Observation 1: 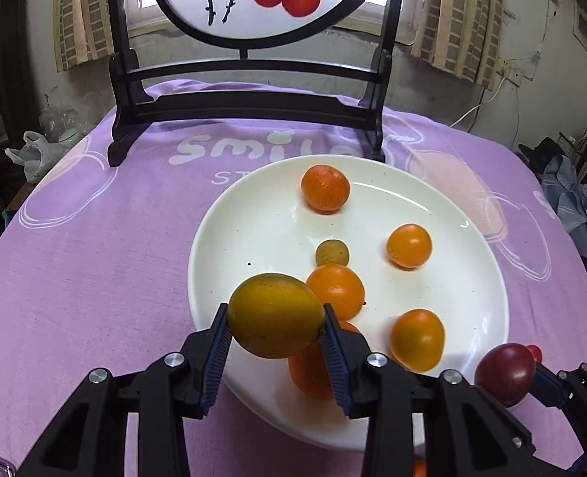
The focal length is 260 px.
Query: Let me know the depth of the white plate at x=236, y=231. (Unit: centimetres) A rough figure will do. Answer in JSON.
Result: {"estimate_cm": 20}
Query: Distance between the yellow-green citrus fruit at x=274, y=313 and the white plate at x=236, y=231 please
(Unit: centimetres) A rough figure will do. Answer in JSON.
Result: {"estimate_cm": 12}
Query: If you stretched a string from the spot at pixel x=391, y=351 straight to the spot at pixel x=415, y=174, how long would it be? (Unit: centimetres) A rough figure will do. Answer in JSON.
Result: {"estimate_cm": 24}
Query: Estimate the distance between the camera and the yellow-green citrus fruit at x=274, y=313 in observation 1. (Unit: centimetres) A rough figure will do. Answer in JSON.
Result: {"estimate_cm": 9}
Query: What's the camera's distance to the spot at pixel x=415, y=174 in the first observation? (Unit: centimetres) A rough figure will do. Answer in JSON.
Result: {"estimate_cm": 30}
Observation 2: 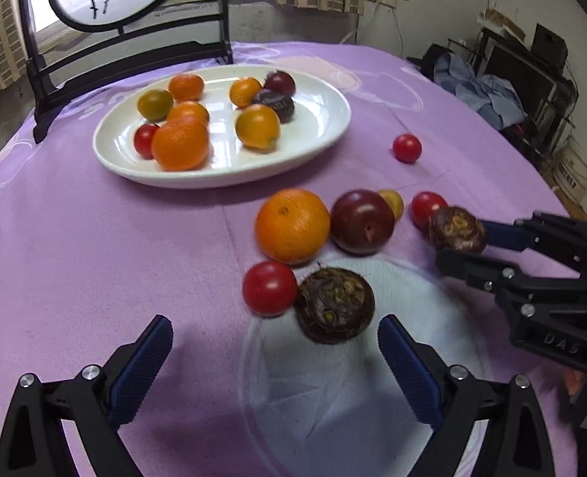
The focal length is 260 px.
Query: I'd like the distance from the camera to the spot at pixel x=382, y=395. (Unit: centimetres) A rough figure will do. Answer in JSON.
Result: {"estimate_cm": 11}
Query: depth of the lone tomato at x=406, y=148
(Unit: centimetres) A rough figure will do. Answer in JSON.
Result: {"estimate_cm": 23}
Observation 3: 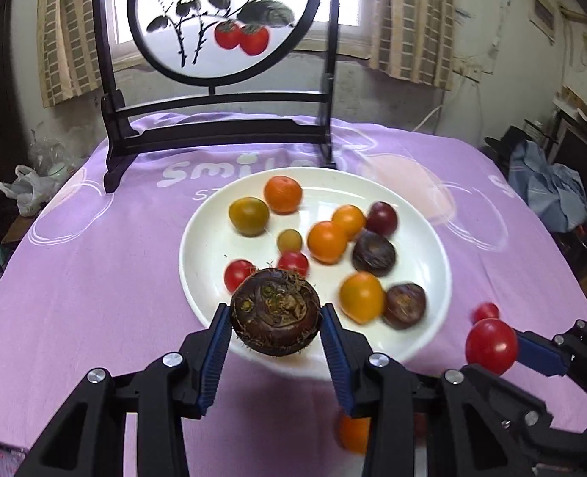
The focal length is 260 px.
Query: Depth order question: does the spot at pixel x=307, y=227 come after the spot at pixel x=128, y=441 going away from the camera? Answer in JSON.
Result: {"estimate": true}
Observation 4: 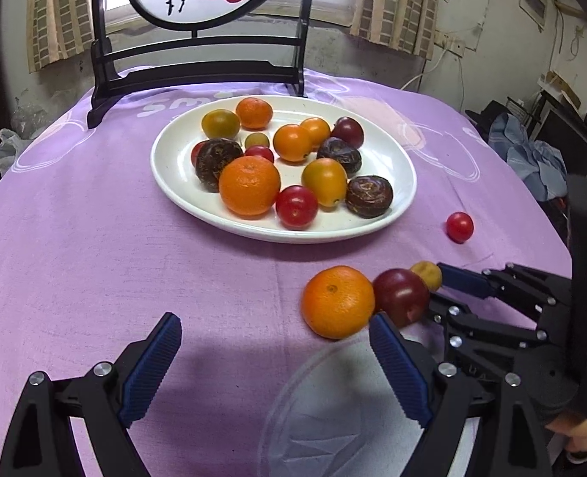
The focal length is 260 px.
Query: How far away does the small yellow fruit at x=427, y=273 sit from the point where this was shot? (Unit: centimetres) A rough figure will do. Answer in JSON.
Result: {"estimate_cm": 17}
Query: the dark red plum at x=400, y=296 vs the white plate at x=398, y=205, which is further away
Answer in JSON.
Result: {"estimate": "white plate"}
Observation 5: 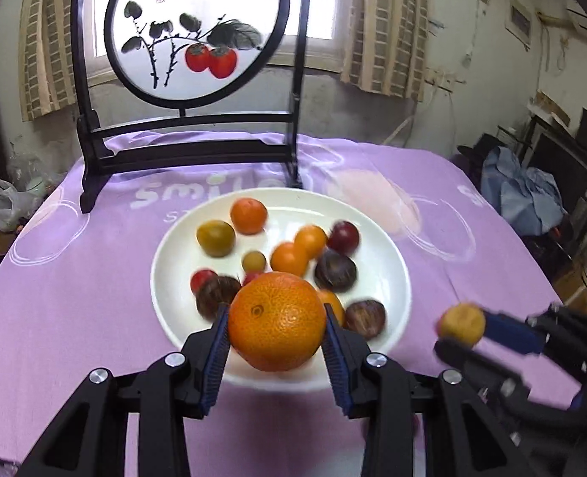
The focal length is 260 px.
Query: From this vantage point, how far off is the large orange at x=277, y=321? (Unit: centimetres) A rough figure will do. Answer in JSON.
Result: {"estimate_cm": 9}
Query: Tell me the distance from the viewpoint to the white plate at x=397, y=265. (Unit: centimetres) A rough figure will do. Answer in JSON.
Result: {"estimate_cm": 26}
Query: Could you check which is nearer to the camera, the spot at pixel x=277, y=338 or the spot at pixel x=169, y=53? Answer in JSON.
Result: {"estimate": "spot at pixel x=277, y=338"}
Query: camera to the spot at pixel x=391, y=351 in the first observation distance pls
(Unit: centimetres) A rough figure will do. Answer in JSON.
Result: {"estimate_cm": 15}
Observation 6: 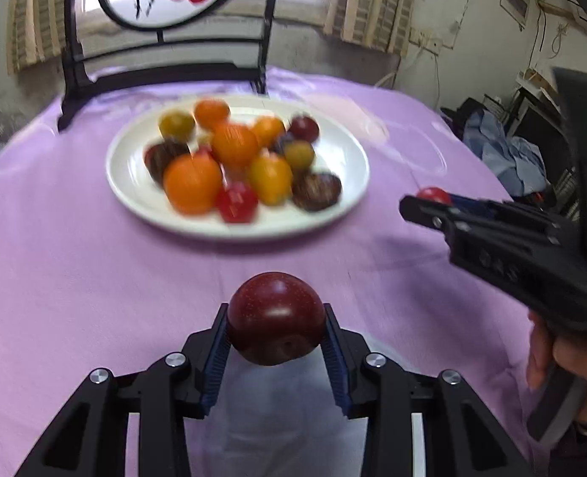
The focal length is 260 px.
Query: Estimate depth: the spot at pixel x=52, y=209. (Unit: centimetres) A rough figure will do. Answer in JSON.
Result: {"estimate_cm": 17}
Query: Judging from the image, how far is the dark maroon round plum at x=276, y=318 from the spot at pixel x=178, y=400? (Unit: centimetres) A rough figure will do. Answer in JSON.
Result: {"estimate_cm": 4}
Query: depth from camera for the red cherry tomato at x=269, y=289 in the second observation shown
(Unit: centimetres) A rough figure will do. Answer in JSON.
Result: {"estimate_cm": 12}
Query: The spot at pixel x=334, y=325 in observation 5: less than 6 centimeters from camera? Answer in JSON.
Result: {"estimate": false}
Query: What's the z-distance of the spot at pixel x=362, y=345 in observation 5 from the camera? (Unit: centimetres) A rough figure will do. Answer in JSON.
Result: {"estimate_cm": 9}
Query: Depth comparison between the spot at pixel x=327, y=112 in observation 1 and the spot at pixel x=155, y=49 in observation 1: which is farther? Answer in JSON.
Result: {"estimate": "spot at pixel x=155, y=49 in observation 1"}
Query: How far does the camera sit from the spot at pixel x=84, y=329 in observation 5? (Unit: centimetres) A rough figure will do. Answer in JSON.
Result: {"estimate_cm": 18}
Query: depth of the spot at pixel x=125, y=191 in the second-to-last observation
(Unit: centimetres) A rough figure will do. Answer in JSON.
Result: {"estimate_cm": 36}
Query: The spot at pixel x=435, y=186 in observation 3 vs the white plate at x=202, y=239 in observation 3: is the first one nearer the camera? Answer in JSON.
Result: {"estimate": false}
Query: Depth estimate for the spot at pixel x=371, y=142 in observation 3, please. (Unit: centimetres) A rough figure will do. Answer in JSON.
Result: {"estimate_cm": 45}
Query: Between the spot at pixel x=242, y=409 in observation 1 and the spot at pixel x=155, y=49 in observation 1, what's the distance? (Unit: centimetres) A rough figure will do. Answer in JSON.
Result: {"estimate_cm": 108}
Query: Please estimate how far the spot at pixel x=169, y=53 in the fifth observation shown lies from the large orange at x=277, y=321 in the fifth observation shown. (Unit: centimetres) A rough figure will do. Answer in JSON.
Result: {"estimate_cm": 38}
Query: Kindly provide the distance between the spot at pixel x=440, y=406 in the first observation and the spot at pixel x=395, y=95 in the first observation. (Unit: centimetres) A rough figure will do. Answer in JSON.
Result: {"estimate_cm": 104}
